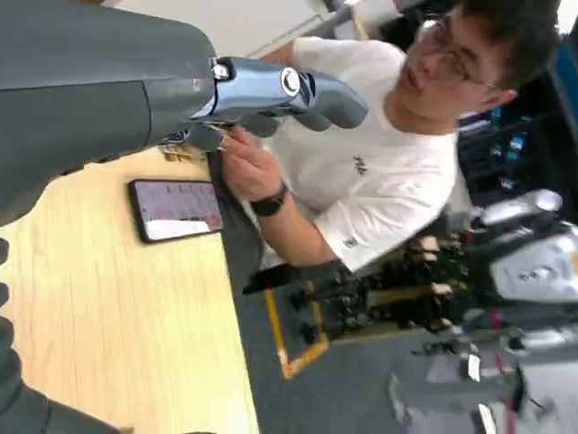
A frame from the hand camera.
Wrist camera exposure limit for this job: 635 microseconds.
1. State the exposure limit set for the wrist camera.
635 microseconds
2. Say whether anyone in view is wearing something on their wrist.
Yes, there is a dark watch or band on a person's wrist.
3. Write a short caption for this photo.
A man in glasses works with his hands beside a table in a cluttered workshop, seen past a dark robotic hand.
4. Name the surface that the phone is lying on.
A light wooden tabletop
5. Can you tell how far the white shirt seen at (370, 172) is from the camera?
69 cm.
